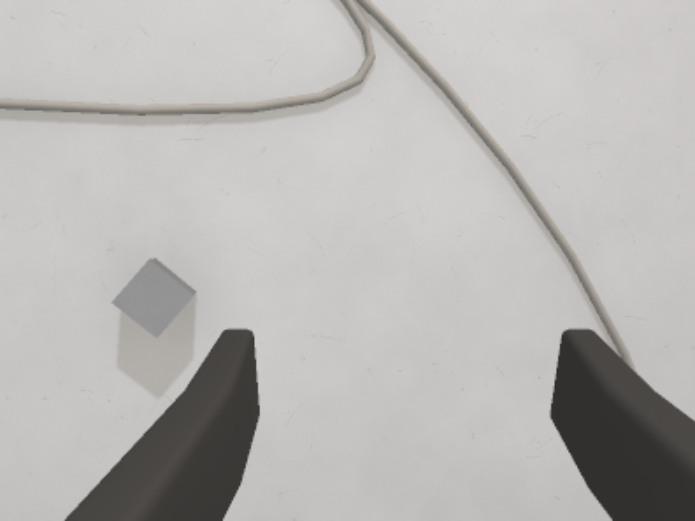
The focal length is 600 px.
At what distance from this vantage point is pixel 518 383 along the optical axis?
325 mm

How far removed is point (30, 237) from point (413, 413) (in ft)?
0.68

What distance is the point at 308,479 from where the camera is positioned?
0.30 metres

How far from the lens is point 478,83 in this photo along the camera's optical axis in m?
0.32

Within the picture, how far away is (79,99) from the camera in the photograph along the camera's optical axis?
27.8cm

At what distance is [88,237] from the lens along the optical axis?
0.917 ft

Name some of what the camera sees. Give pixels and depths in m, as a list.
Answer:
- block (153, 297): 0.262 m

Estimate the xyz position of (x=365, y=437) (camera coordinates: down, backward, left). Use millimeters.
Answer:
(93, -308, -9)

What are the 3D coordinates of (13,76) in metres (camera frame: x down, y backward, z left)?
(-0.082, -0.272, 0.151)

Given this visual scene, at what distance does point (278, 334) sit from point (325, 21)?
0.509 feet

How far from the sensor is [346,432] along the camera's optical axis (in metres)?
0.31

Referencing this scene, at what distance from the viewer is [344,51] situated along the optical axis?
0.992ft

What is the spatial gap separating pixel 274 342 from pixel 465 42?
18.1 centimetres

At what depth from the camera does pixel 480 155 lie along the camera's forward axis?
1.042ft
